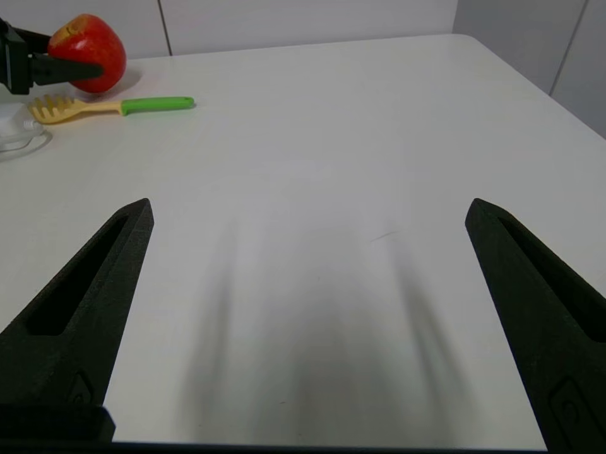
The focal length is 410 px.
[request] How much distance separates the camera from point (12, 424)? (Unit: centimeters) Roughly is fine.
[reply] Point (12, 424) sits about 6 centimeters away.
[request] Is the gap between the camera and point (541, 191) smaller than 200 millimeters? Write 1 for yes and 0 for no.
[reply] 0
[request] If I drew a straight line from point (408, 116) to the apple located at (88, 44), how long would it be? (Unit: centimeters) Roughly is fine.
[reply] About 32 centimeters, straight-line.
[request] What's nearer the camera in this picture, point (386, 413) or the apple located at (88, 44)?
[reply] Point (386, 413) is nearer the lens.
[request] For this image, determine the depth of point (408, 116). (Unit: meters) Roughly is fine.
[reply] I'd say 0.39 meters.
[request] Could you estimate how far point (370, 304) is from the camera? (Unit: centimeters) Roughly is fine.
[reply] 23 centimeters from the camera.
